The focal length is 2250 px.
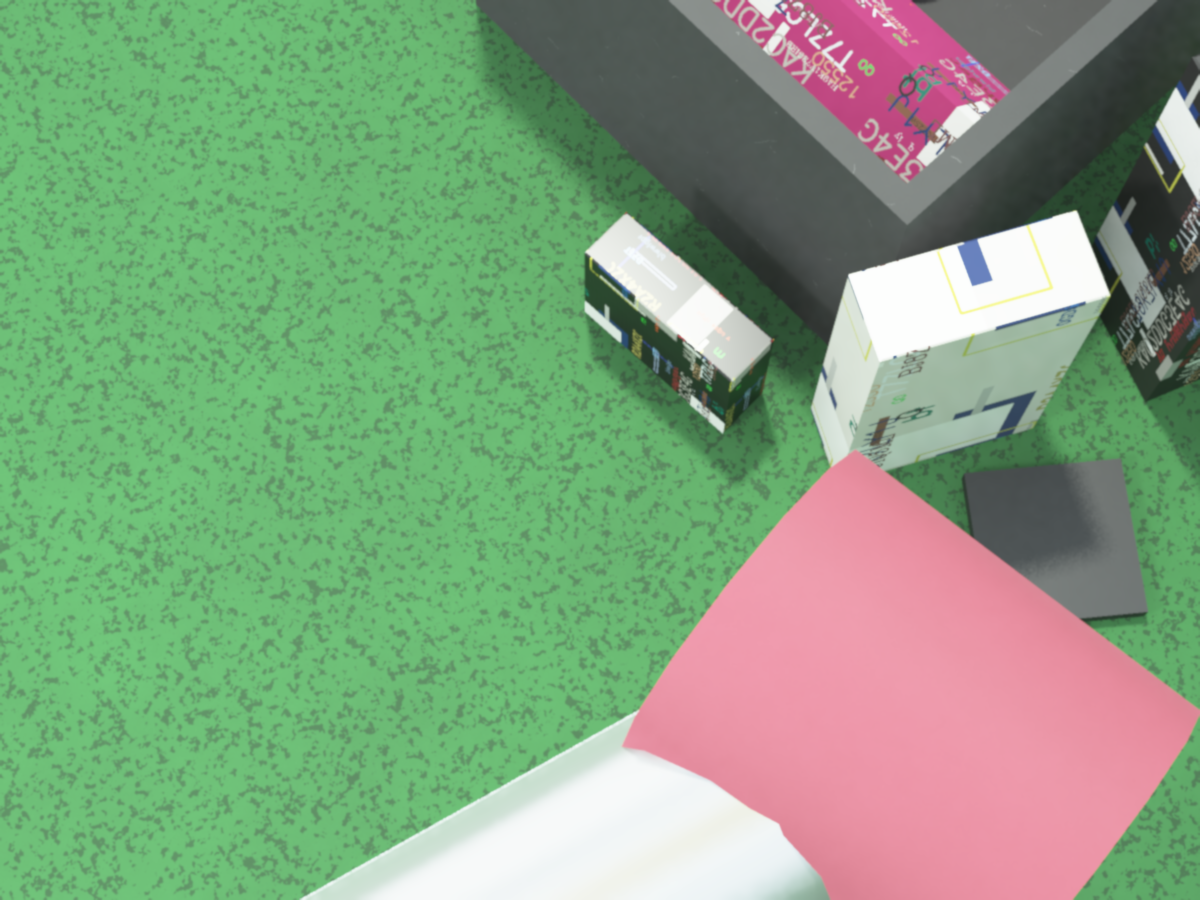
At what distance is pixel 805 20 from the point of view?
98.5 centimetres

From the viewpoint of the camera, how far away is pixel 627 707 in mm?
981

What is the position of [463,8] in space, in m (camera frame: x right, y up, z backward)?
(-0.066, 0.213, -1.086)

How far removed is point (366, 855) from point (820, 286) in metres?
0.315

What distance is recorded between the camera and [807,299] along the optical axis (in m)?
1.011

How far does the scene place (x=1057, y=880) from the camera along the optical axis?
40.6 centimetres

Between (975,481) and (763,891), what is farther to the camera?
(975,481)

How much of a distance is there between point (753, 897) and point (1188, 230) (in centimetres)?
54.6

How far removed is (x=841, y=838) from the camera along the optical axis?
420 millimetres

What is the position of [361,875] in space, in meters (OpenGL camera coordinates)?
(-0.049, -0.088, -0.466)

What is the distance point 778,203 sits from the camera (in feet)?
3.140

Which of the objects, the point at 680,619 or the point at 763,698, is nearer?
the point at 763,698

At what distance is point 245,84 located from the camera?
1.073m

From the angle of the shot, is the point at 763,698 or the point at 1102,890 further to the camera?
the point at 1102,890

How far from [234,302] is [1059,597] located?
397mm

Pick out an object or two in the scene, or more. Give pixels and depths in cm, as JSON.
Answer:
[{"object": "tile", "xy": [1063, 533], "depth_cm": 99.7}]

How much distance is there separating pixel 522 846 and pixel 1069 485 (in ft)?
1.988

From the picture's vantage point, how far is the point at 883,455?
988 millimetres
